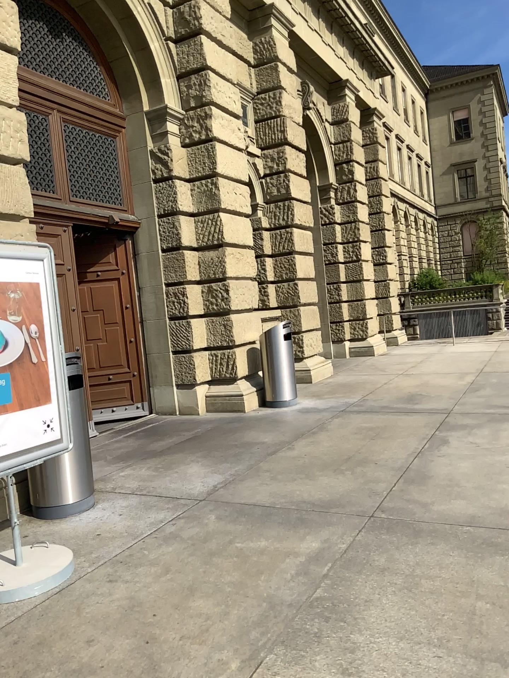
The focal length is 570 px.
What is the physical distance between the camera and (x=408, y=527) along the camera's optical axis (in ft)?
11.9

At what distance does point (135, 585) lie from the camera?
3166 mm

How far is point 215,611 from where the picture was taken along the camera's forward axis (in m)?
2.82

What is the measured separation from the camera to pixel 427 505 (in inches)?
153

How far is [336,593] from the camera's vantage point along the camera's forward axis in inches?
115

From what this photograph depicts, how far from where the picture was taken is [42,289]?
11.8 feet

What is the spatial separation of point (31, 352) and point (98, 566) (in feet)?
4.55

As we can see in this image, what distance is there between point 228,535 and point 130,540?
668 millimetres

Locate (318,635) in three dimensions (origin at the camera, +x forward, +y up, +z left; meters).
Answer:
(2.55, -1.37, -0.29)

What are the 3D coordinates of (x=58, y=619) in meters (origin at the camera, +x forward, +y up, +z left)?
(2.87, -1.46, 0.99)

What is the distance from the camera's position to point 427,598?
2799mm

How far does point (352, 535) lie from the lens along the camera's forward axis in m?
3.58

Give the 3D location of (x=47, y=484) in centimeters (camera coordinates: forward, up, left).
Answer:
(434, -118, 158)

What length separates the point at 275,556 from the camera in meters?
3.37
